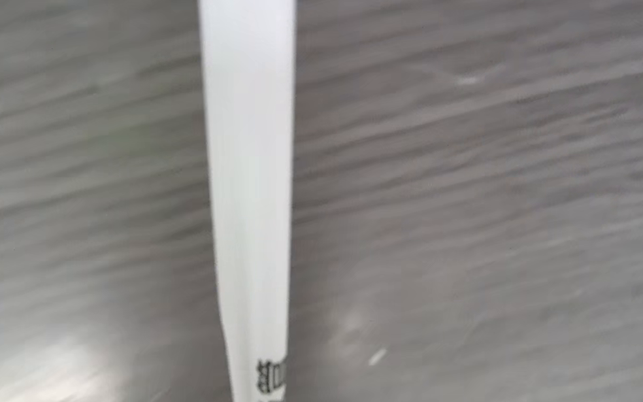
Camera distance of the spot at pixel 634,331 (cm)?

around 10.5 cm

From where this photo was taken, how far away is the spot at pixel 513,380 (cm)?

around 10.2 cm

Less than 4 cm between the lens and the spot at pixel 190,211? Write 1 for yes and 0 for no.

0

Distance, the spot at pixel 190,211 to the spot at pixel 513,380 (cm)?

around 8.1 cm

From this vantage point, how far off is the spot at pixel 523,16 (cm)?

around 8.5 cm

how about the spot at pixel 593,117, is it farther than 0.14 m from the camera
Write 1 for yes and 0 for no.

0

